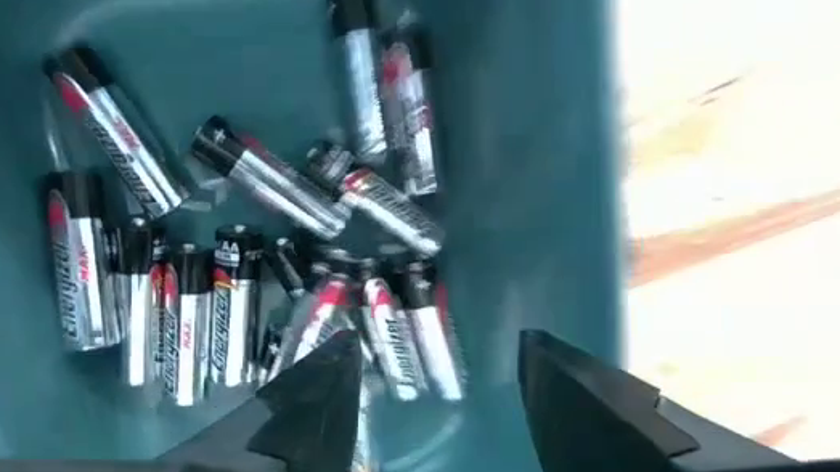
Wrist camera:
am I lined up on the silvery battery at pixel x=188, y=270 to within 0.04 metres
Write 1 for yes and 0 for no. -> 0
How far to the side of the end effector does the silvery-grey battery at pixel x=77, y=73 lie? -> 0.096 metres to the left
I need the approach-axis distance from the fingertips to the silvery-grey battery at pixel x=77, y=73. -> 0.050 metres
To line the tool tip up with the silvery-grey battery at pixel x=77, y=73, do you move up or down in the image? -> up
0.03 metres forward along the gripper axis — would that still leave it short of the silvery battery at pixel x=188, y=270? Write 1 for yes and 0 for no. -> 1
